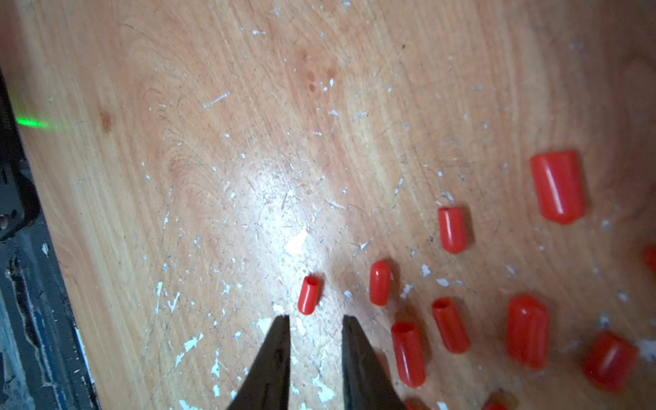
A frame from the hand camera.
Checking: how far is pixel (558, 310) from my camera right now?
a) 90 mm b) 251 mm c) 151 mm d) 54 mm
a
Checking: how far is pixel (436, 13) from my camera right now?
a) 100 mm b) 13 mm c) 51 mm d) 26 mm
a
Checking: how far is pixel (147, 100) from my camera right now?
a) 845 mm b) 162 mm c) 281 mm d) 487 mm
b
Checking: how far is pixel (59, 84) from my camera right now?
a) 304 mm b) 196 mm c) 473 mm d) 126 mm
b
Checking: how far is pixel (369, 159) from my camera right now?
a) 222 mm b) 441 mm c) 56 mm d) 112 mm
d
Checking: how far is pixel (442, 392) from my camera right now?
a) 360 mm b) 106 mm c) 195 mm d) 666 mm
b
